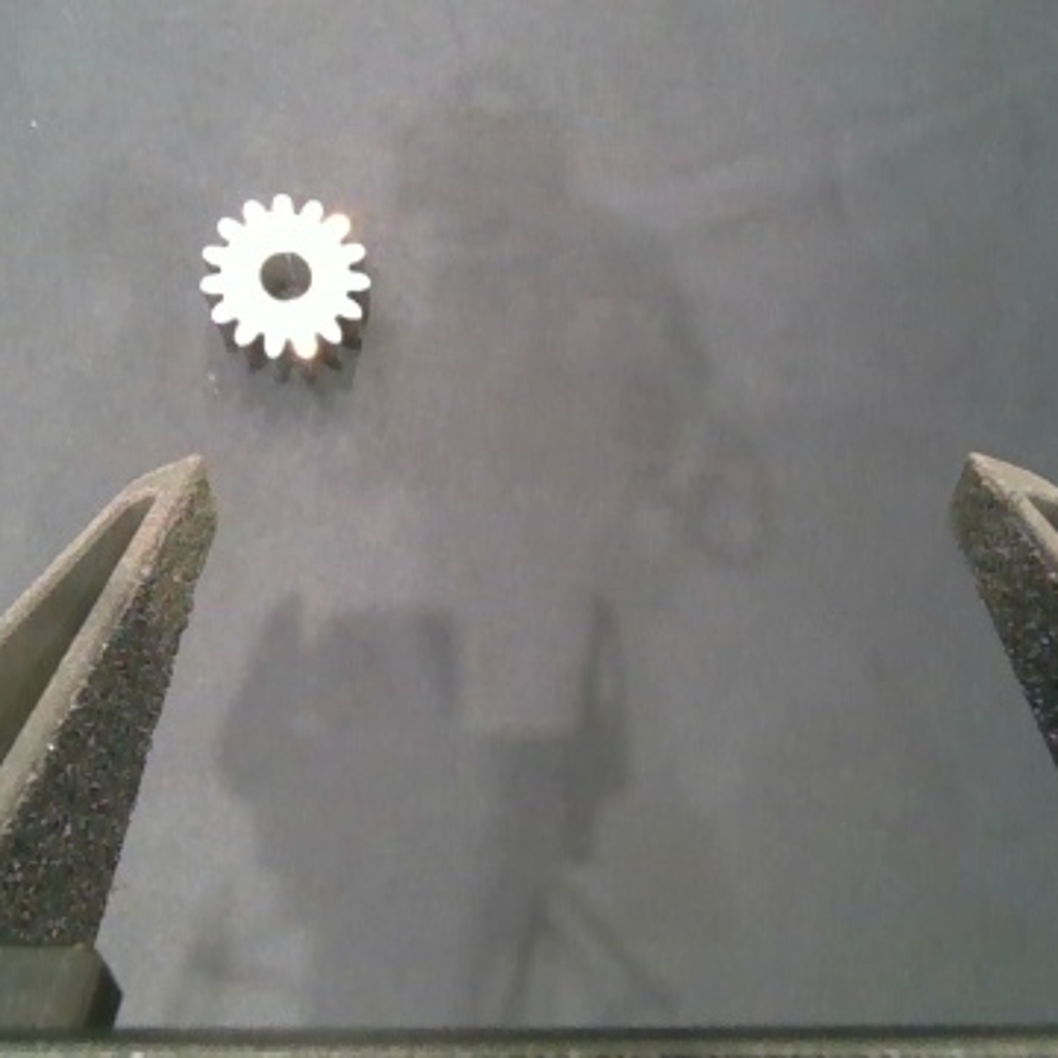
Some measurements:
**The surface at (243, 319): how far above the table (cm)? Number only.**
3

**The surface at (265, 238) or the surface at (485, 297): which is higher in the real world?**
surface at (265, 238)

